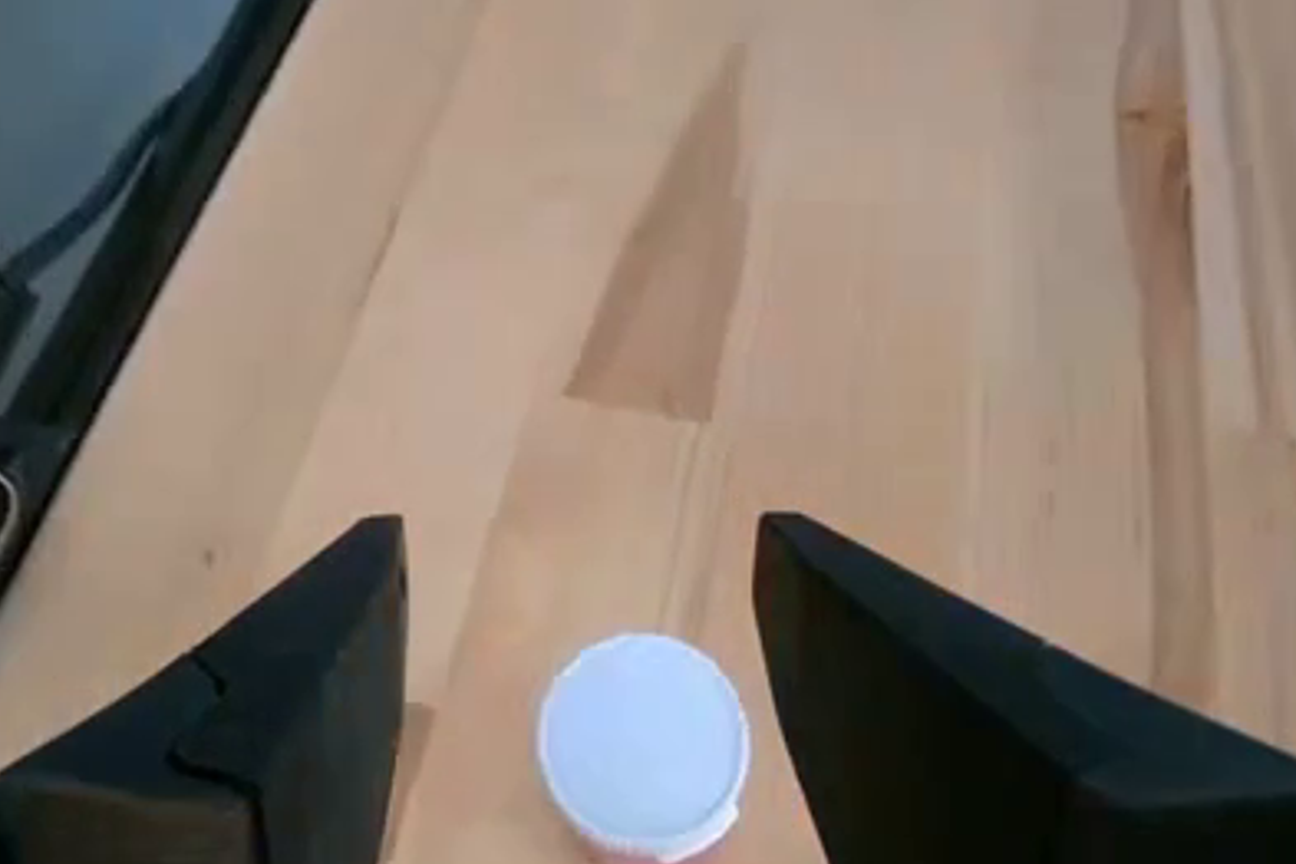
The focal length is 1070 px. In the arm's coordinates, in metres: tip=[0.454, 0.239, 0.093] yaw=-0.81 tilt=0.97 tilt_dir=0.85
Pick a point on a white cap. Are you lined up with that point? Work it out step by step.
White cap: pixel (641, 746)
Where the gripper would land, going straight down: (615, 668)
Error right in the picture ≈ 0.002 m
Error up in the picture ≈ -0.011 m
Picture right, in the arm's axes = (cos(yaw), sin(yaw)) = (cos(-0.81), sin(-0.81)) = (0.689, -0.724)
Picture up, in the arm's axes = (-sin(yaw), cos(yaw)) = (0.724, 0.689)
Move = error right × picture right + error up × picture up = 0.002 × (0.689, -0.724) + (-0.011) × (0.724, 0.689) = (-0.007, -0.009) m
New position = tip + move = (0.454, 0.239) + (-0.007, -0.009) = (0.447, 0.230) m
Distance to move = √((-0.007)² + (-0.009)²) = 0.011 m
Lined up (within 0.02 m)? 0.011 < 0.02, so yes
